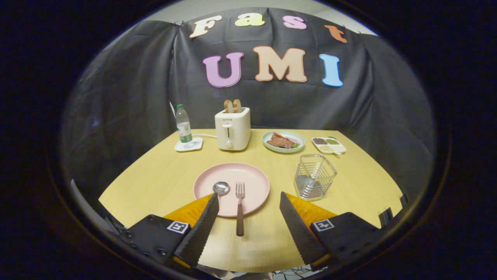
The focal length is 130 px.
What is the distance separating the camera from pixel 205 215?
91 mm

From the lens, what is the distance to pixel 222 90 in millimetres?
790

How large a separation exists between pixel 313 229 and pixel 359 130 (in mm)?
1089

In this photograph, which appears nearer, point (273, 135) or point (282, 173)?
point (282, 173)

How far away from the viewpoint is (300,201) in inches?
4.53

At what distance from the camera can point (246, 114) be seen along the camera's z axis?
0.536 metres

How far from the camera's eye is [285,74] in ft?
2.309

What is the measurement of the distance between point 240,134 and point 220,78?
22.00 inches

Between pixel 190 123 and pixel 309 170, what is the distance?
899 mm

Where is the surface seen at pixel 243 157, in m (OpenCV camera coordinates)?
(-0.031, 0.057, 0.505)

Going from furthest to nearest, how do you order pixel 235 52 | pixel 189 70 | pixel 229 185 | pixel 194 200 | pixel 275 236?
1. pixel 189 70
2. pixel 235 52
3. pixel 229 185
4. pixel 194 200
5. pixel 275 236

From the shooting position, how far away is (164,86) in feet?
2.255

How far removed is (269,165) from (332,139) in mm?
432

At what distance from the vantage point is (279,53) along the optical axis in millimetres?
624

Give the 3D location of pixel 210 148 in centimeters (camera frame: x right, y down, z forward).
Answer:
(-19.1, 1.9, 57.5)

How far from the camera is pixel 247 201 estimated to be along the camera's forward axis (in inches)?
11.59

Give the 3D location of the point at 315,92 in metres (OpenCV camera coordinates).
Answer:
(0.446, -0.419, 0.728)

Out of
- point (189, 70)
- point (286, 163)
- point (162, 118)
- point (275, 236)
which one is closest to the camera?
point (275, 236)

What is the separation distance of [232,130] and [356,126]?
0.944 m

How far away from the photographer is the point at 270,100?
80.4cm

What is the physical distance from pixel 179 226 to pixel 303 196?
29.3 cm

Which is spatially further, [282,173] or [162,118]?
[162,118]

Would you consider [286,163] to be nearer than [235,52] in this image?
Yes
